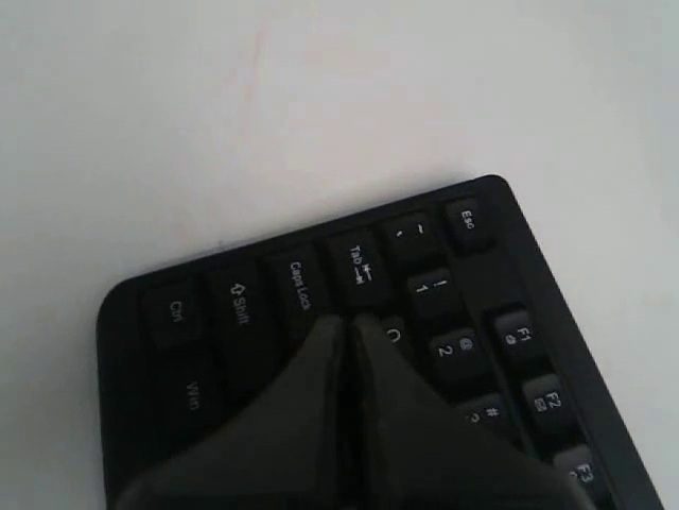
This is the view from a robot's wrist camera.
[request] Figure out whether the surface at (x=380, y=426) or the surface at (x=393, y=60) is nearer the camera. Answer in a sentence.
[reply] The surface at (x=380, y=426) is the nearer one.
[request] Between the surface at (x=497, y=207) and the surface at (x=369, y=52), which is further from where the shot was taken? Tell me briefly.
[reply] The surface at (x=369, y=52).
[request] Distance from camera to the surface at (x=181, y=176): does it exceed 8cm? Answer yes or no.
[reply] yes
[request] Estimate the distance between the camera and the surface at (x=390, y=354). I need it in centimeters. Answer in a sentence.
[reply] I'd estimate 9.6cm.
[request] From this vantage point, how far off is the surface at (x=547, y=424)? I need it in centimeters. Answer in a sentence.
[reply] The depth is 14.6cm.
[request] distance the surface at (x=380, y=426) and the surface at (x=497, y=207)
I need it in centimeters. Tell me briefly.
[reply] Straight line: 11.8cm.
